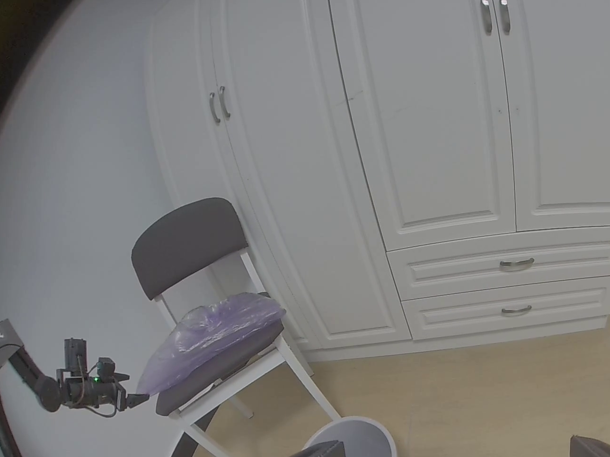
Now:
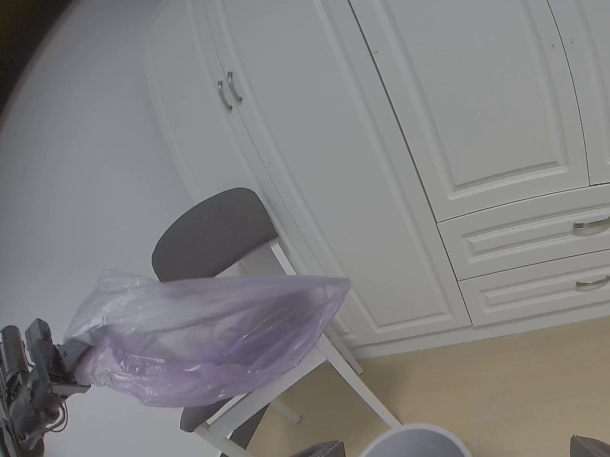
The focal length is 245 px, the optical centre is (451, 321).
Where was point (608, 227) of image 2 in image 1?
[531, 266]
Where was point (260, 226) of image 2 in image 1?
[232, 236]
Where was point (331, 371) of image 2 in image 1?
[287, 370]
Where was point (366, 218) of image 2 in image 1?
[327, 241]
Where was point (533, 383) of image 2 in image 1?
[459, 392]
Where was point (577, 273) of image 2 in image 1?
[502, 301]
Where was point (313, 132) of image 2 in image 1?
[289, 160]
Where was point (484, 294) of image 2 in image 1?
[423, 314]
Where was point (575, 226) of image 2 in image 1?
[501, 263]
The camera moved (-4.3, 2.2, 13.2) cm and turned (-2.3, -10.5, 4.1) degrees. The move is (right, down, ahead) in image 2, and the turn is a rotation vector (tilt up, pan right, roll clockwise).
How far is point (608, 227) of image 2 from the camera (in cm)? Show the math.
Same point in image 1: (531, 266)
Lens distortion: too large to triangulate
Depth ≈ 56.1 cm
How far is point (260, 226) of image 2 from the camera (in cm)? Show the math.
Same point in image 1: (232, 236)
Lens distortion: too large to triangulate
Depth ≈ 56.0 cm
